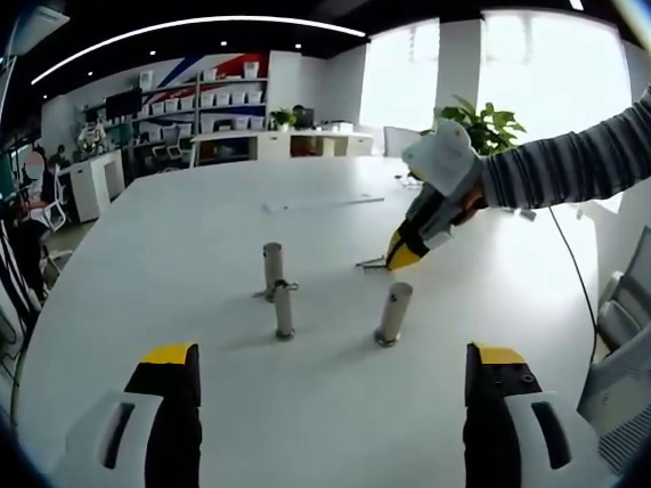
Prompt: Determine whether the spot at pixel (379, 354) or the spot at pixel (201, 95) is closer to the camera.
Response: spot at pixel (379, 354)

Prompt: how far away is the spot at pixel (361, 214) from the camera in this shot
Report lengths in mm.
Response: 498

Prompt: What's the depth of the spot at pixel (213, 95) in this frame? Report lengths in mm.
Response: 3785

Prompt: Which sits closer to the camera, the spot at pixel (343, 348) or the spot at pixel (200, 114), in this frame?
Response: spot at pixel (343, 348)

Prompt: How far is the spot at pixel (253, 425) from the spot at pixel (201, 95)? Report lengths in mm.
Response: 5371

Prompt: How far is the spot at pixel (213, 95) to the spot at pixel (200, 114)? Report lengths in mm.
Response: 481

